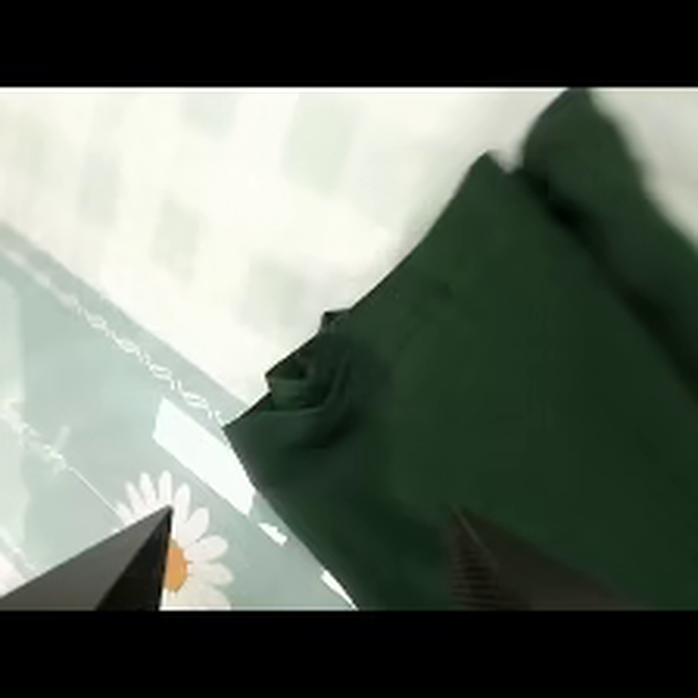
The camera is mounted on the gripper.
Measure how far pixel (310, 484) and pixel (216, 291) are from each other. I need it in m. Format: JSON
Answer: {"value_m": 0.128}
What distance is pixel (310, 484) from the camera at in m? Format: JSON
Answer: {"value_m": 0.360}
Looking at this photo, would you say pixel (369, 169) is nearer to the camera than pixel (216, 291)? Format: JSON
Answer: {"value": true}
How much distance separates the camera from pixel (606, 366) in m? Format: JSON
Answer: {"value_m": 0.275}
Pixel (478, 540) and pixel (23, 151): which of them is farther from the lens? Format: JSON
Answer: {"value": "pixel (23, 151)"}
